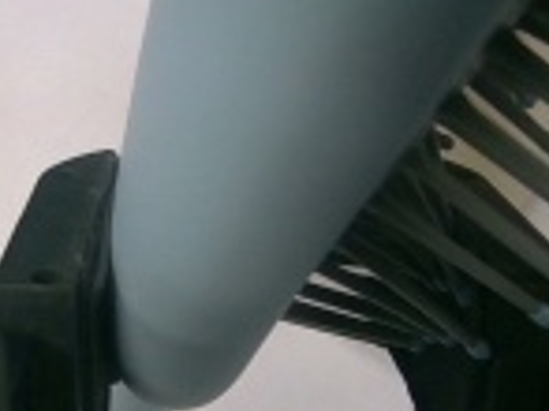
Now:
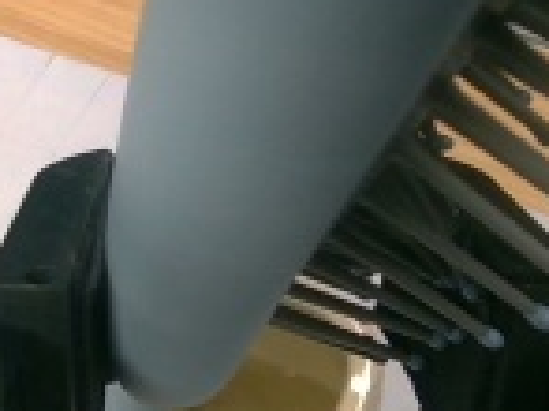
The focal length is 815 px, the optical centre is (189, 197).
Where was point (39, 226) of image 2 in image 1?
on the gripper
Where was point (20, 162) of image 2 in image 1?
out of view
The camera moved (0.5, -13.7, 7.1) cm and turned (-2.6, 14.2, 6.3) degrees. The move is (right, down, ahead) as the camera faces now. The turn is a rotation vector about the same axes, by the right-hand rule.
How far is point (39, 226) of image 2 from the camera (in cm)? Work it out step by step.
Match in image 1: it moves with the camera, so can't triangulate
Estimated depth ~ 8.9 cm
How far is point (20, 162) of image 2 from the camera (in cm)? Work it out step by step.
Match in image 1: out of view, so can't triangulate
Estimated depth ~ 35.1 cm
